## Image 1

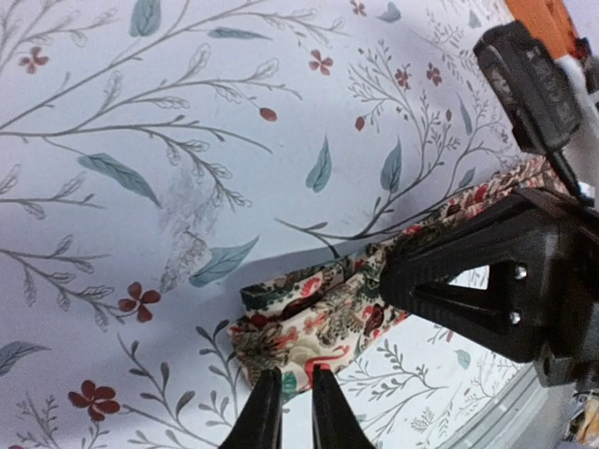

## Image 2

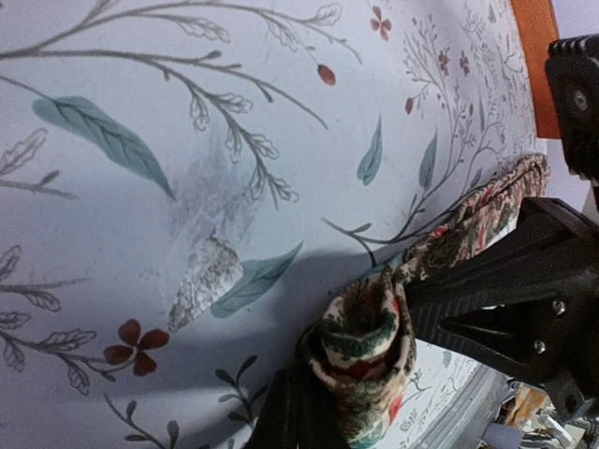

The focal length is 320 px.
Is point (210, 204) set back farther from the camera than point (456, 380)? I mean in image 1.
no
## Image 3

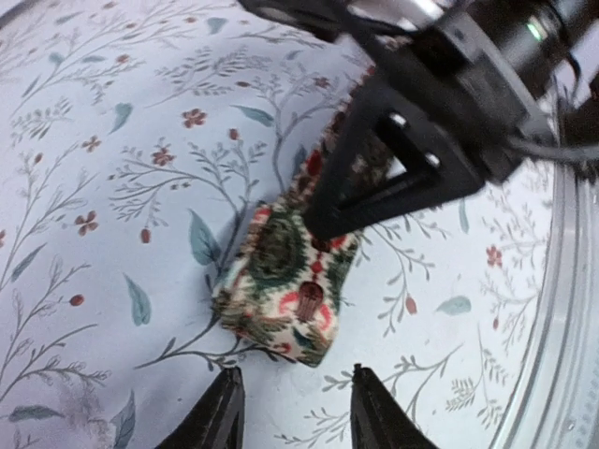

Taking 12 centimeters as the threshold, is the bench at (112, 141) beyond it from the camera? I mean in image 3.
yes
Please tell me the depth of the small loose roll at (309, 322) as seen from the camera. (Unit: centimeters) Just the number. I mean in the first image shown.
11.2
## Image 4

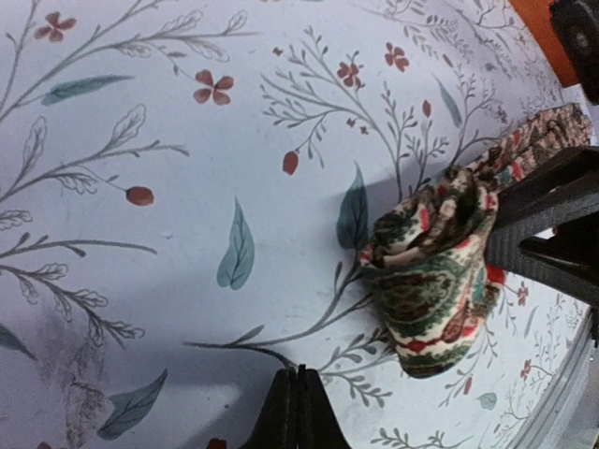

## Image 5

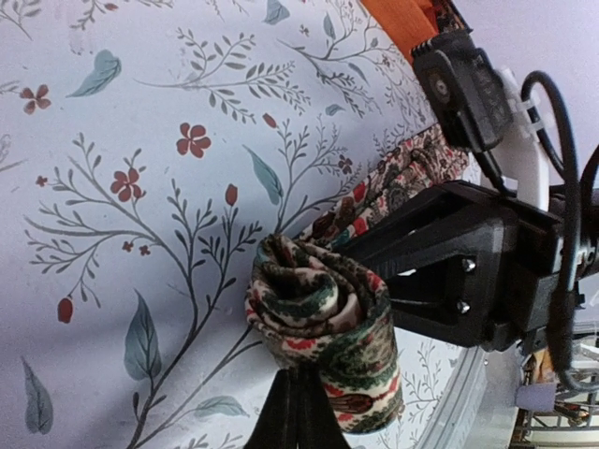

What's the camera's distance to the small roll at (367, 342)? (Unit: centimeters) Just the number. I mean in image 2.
8.0
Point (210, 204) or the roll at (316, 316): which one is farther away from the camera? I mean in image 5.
point (210, 204)
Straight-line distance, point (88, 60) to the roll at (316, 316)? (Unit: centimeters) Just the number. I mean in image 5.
12.7
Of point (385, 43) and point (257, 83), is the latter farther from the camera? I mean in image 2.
no
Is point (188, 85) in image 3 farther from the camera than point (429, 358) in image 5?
no
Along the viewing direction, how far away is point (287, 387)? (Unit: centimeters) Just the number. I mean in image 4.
7.9
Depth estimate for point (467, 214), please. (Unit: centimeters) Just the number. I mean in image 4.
10.3
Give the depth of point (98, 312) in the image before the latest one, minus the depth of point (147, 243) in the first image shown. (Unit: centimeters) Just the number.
-3.2
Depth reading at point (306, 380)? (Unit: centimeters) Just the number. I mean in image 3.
13.9
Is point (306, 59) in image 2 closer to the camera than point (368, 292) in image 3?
yes
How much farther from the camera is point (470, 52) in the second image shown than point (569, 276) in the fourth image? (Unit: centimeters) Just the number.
6.7
